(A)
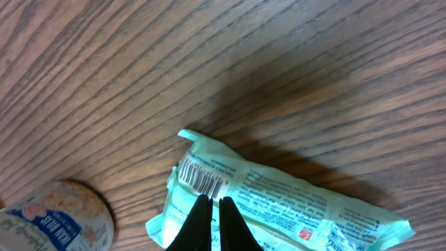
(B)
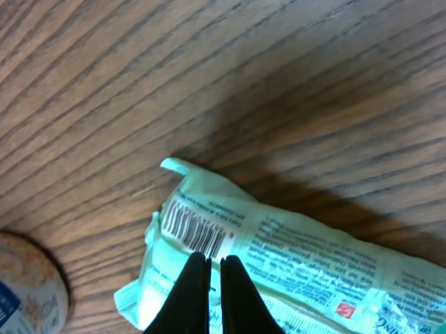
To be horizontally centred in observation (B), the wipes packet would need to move left.
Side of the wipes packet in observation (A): right.
